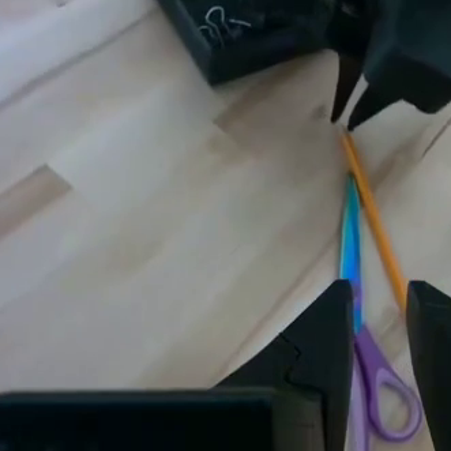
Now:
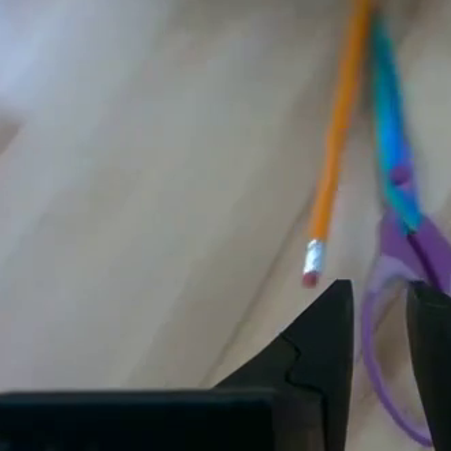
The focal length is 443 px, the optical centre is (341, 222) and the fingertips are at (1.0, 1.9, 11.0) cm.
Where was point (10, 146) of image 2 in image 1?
[55, 202]
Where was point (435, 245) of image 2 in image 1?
[368, 349]
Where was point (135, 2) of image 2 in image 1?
[184, 125]
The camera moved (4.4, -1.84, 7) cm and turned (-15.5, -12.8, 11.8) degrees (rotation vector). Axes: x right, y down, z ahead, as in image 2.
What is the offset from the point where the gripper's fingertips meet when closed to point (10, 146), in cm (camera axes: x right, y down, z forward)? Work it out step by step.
In image 1: (55, 202)
Lens distortion: small
With the camera's turn undone = (55, 202) rotated by (15.5, 12.8, -11.8) degrees = (163, 133)
Shift in x = 163 - 10 = 153 px
Pixels from centre = 163 - 341 = -178 px
Depth = (focal length * move right - pixels from centre * move ahead) / shift = (443 * 4.4 - (-178) * 7) / 153 = (1949.2 - (-1246)) / 153 = 3195.2 / 153 = 20.9 cm
Right of the camera ≈ -15.9 cm
Down from the camera ≈ -3.7 cm
From the fingertips = (right, down, depth) - fingertips = (-15.9, -3.7, 20.9) - (1.0, 1.9, 11.0) = (-16.9, -5.6, 9.9) cm
If I closed now, would that point be between the fingertips? no
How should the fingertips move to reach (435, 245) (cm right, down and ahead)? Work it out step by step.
In image 1: (368, 349)
Lens distortion: small
With the camera's turn undone = (368, 349) rotated by (15.5, 12.8, -11.8) degrees = (481, 210)
Shift in x = 481 - 435 = 46 px
Pixels from centre = 481 - 341 = 140 px
Depth = (focal length * move right - pixels from centre * move ahead) / shift = (443 * 4.4 - 140 * 7) / 46 = (1949.2 - 980) / 46 = 969.2 / 46 = 21.1 cm
Right of the camera = (x - centre x) * depth / focal length = (435 - 341) * 21.1 / 443 = 4.5 cm
Down from the camera = (y - centre y) * depth / focal length = (245 - 222) * 21.1 / 443 = 1.1 cm
From the fingertips = (right, down, depth) - fingertips = (4.5, 1.1, 21.1) - (1.0, 1.9, 11.0) = (3.5, -0.8, 10.1) cm
If I closed now, would that point be between the fingertips? no
